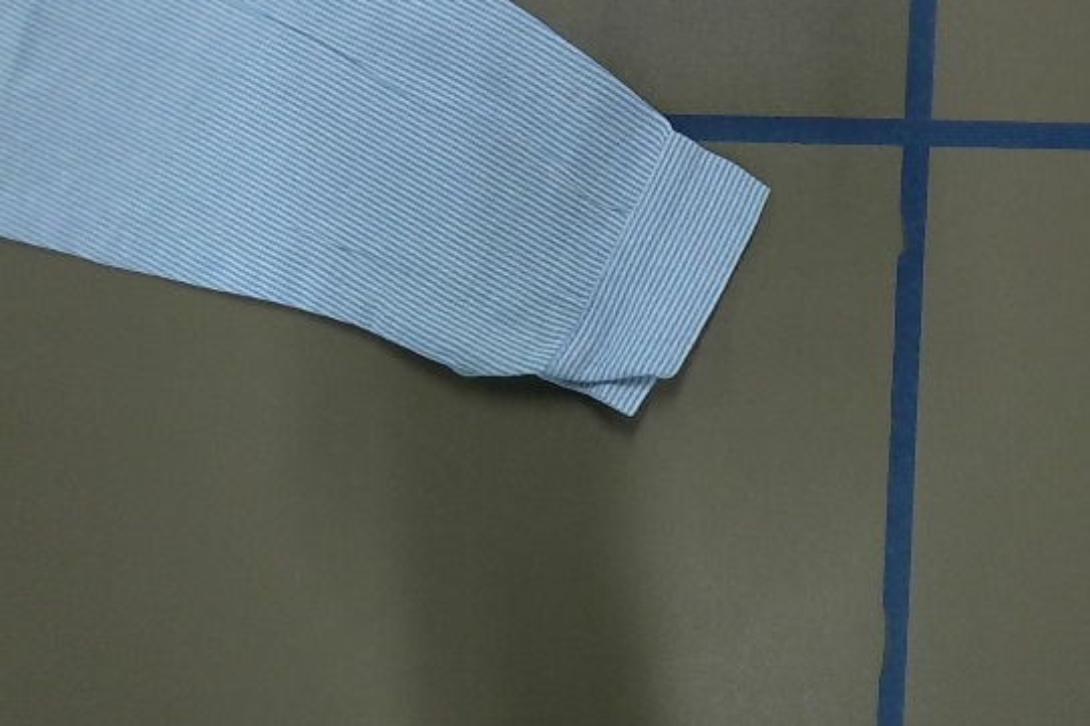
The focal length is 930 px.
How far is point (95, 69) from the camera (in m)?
0.36
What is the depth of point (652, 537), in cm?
35.9
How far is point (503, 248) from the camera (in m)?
0.36
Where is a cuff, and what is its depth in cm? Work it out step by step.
Location: (694, 218)
Opposite edges: (597, 398), (725, 159)
Apparent span = √((725 - 597)² + (398 - 159)²) = 271 px
Actual span ≈ 10.2 cm
Depth = focal length × actual span / apparent span = 930 × 10.2 / 271 = 35.0 cm
